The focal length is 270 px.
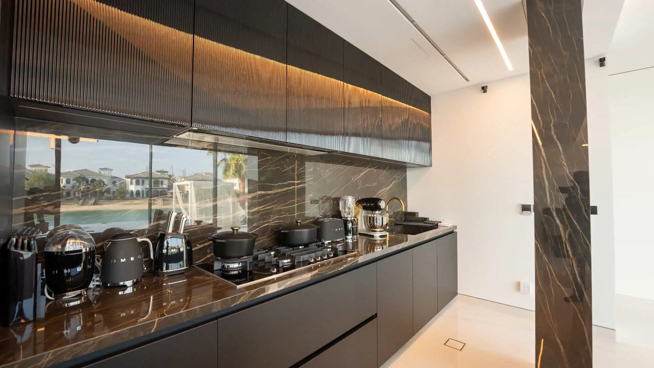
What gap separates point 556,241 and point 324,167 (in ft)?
5.76

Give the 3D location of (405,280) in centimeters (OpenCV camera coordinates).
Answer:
(66, 80, 228)

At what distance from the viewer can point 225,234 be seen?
1528 mm

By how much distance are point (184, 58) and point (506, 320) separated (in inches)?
139

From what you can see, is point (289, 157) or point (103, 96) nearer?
point (103, 96)

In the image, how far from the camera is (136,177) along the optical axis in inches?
56.2

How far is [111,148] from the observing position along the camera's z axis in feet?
4.45

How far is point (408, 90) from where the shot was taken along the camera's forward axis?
321 cm

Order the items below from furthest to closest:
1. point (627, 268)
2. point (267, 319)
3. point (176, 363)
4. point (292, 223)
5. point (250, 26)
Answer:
point (627, 268) → point (292, 223) → point (250, 26) → point (267, 319) → point (176, 363)

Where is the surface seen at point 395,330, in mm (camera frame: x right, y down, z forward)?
(539, 1146, 2135)

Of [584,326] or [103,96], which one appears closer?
[103,96]

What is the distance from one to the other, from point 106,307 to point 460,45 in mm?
2948

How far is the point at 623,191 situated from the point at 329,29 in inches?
170

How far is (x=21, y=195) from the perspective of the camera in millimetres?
1108

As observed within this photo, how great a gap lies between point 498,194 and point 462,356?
1847 millimetres

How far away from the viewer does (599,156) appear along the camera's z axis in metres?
2.65

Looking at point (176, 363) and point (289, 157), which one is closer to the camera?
point (176, 363)

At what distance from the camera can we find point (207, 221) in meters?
1.69

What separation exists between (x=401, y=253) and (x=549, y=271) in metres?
0.95

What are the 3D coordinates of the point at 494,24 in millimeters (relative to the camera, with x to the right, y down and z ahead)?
(1299, -1232, 2117)

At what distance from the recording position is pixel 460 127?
347cm

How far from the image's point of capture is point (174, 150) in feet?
5.19

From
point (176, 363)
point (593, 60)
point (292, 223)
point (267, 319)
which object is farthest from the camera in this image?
point (593, 60)
